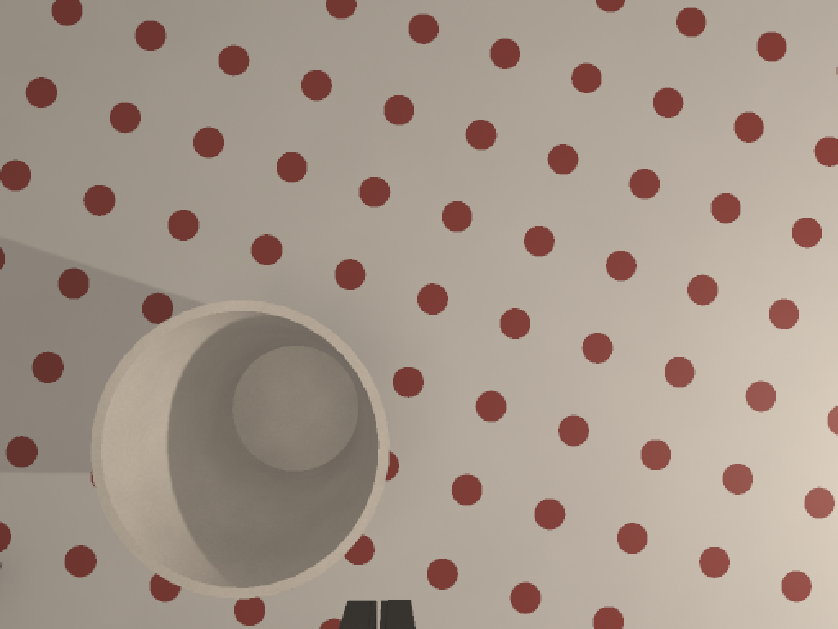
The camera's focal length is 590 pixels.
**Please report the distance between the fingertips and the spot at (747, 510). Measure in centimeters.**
20.2 cm

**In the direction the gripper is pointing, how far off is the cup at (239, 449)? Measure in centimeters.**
12.2 cm

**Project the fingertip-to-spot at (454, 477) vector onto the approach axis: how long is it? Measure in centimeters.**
13.1 cm

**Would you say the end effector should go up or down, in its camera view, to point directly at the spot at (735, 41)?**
Up

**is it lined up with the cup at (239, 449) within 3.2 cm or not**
Nope

